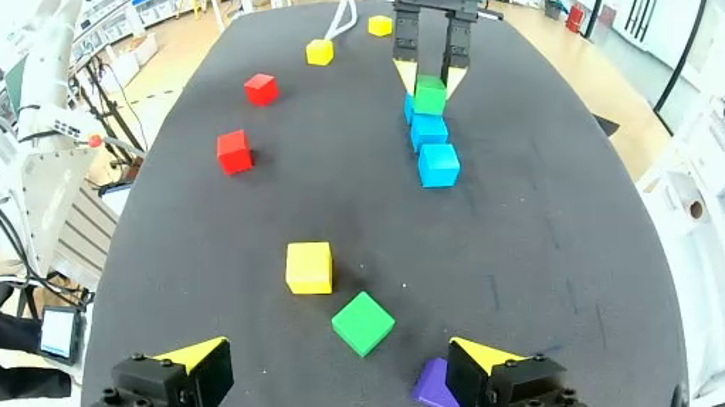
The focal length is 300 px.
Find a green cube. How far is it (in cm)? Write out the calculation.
Position in the image: (363, 325)
Edge pixels: (346, 306), (381, 341)
Size in pixels = √((381 − 346)² + (341 − 306)²) = 49 px
Real size ≈ 3.2 cm
Distance from the camera = focal length × real size ÷ size in pixels = 300 × 3.2 ÷ 49 = 19.6 cm
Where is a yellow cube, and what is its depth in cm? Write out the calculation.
Position in the image: (307, 258)
Edge pixels: (287, 268), (331, 268)
Size in pixels = 331 − 287 = 44 px
Real size ≈ 3.1 cm
Distance from the camera = focal length × real size ÷ size in pixels = 300 × 3.1 ÷ 44 = 21.1 cm
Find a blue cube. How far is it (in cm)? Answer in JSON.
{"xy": [440, 163], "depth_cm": 25.1}
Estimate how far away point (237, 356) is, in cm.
20.6
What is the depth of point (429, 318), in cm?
21.6
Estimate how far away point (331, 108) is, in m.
0.339
